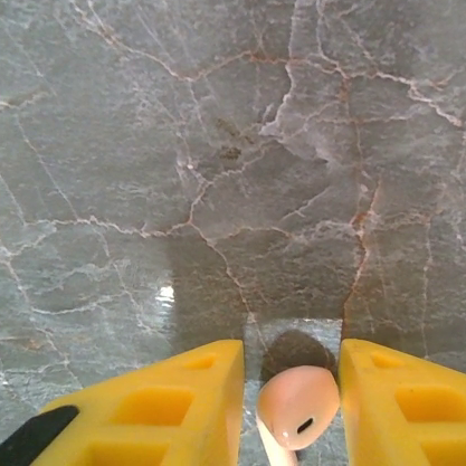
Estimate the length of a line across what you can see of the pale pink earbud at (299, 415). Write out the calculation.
True span ~ 1.7 cm
Edges: (257, 415), (334, 415)
Span in the image = 334 - 257 = 77 px
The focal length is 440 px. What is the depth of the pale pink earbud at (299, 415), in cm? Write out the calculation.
Distance from the camera = focal length * true span / span in the image = 440 * 1.7 / 77 = 9.7 cm
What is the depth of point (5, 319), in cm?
9.4
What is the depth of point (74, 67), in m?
0.076
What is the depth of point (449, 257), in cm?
8.3
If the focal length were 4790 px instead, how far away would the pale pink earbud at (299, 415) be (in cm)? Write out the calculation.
Distance from the camera = focal length * true span / span in the image = 4790 * 1.7 / 77 = 105.8 cm
